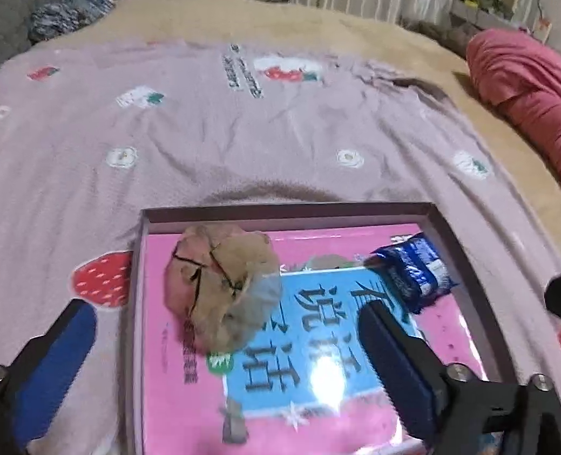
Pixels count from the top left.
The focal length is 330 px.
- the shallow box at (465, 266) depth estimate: 11.8 in
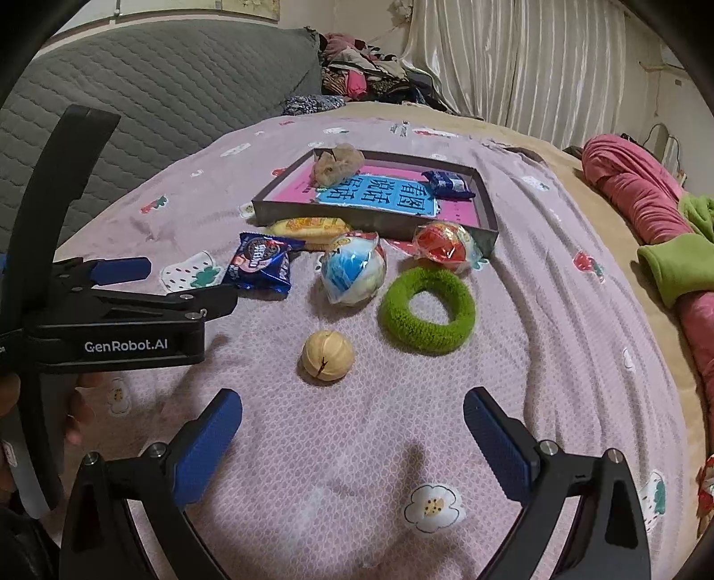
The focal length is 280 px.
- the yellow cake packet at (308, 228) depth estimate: 10.8 in
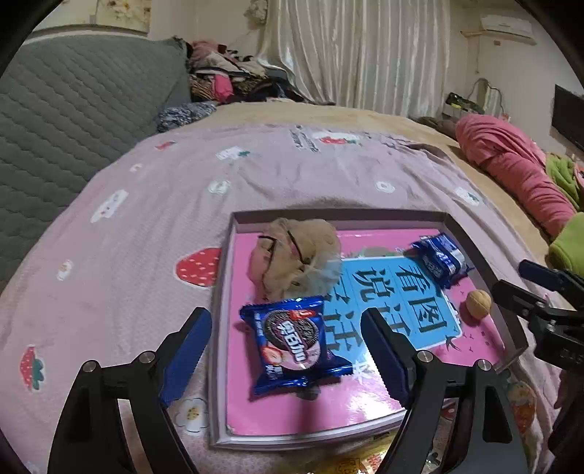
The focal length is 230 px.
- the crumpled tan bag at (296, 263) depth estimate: 7.4 in
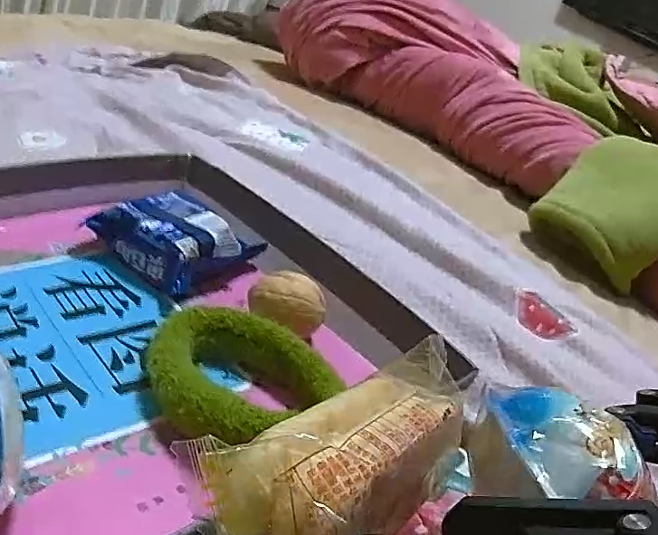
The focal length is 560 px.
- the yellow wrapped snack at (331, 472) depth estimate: 4.4 in
